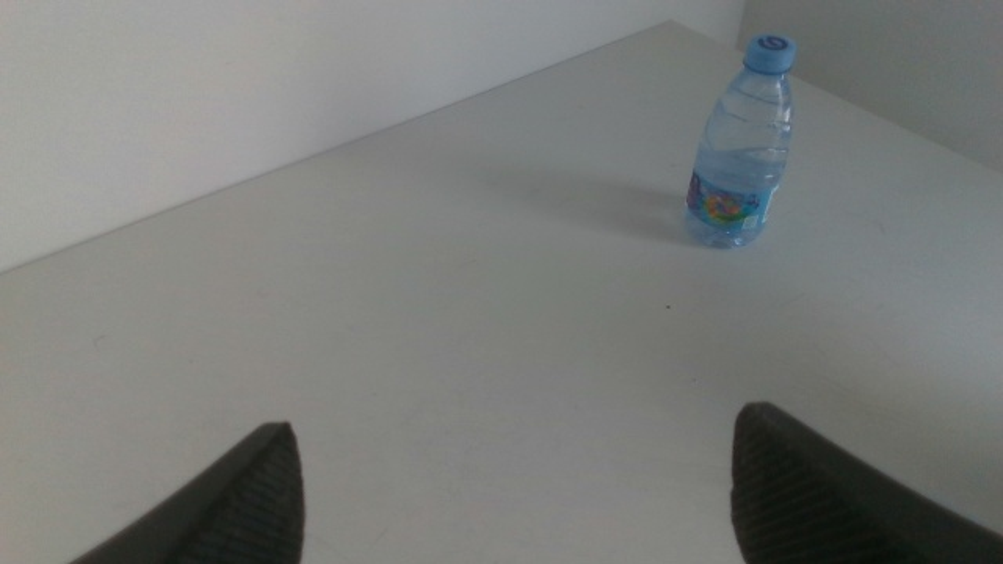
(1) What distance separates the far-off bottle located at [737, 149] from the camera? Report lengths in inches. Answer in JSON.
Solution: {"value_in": 20.2}
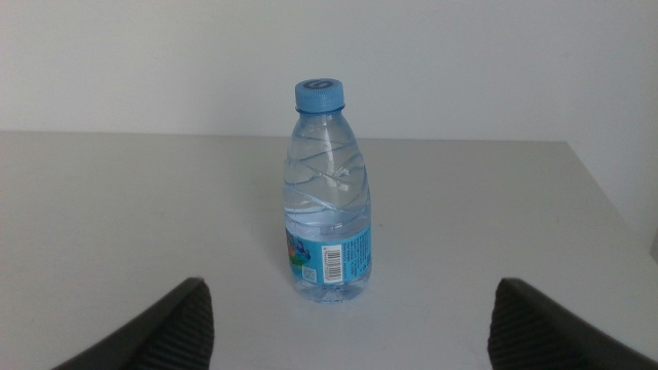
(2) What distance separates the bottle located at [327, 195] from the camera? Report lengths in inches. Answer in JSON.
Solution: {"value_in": 12.5}
